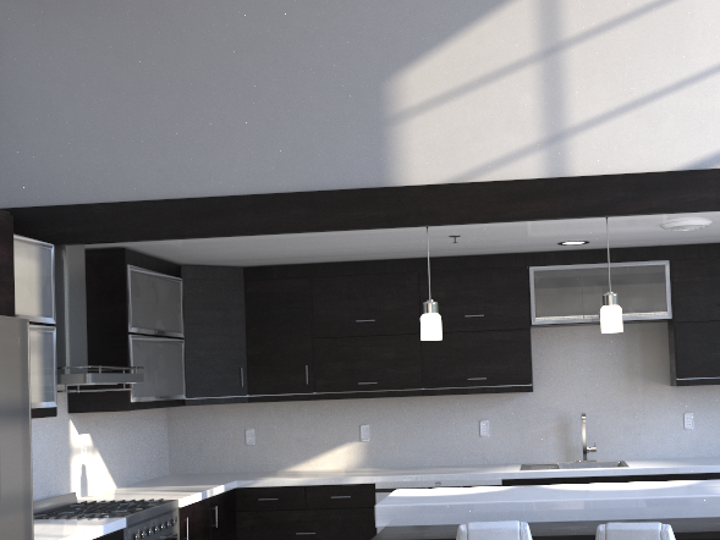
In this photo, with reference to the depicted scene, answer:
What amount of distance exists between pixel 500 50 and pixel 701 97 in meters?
0.96

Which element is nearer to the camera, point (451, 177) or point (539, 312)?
point (451, 177)

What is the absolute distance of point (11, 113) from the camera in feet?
18.2

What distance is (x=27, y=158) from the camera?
552cm

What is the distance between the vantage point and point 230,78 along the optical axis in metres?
5.38

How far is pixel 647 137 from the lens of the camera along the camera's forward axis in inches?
197

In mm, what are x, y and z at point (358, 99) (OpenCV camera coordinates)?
(-2, -813, 5257)

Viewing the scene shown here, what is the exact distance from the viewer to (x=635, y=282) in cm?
689

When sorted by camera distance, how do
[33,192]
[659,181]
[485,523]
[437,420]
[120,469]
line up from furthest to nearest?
[437,420], [120,469], [33,192], [659,181], [485,523]

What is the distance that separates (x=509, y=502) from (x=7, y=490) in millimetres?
1928

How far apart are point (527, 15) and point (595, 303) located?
7.80 feet

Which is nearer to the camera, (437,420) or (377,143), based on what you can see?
(377,143)

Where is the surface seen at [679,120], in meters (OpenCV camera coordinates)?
(1.48, -0.70, 4.99)

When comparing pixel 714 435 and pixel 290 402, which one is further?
pixel 290 402

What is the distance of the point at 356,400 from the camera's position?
7.47 meters

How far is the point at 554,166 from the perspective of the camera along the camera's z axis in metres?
5.06

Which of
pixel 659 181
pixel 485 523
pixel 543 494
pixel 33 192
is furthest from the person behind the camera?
pixel 33 192

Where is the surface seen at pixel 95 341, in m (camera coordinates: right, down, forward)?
(-1.46, 0.40, 6.16)

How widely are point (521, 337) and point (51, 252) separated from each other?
307 cm

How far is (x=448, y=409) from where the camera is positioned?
24.1ft

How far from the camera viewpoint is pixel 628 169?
5.00 metres

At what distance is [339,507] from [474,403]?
1225 millimetres

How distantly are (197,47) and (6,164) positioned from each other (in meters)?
1.11
